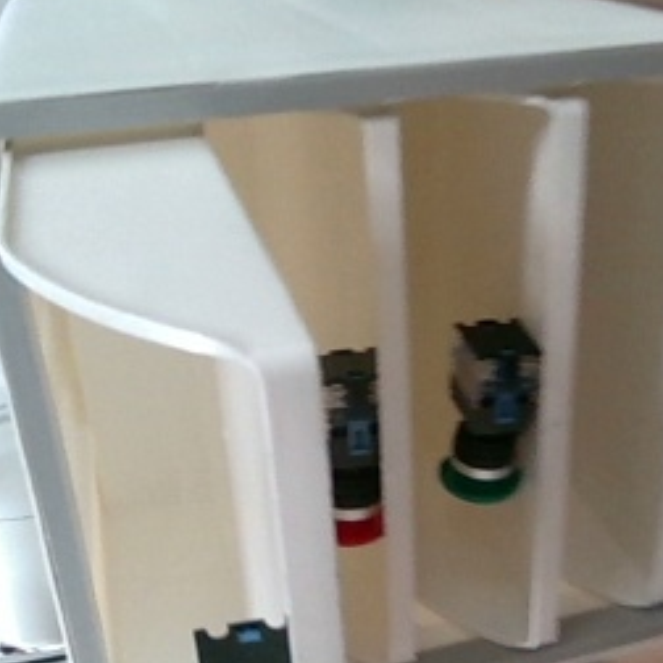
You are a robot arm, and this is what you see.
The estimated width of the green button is 3.4 cm.
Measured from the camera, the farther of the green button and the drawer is the green button.
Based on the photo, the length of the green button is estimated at 8.2 cm.
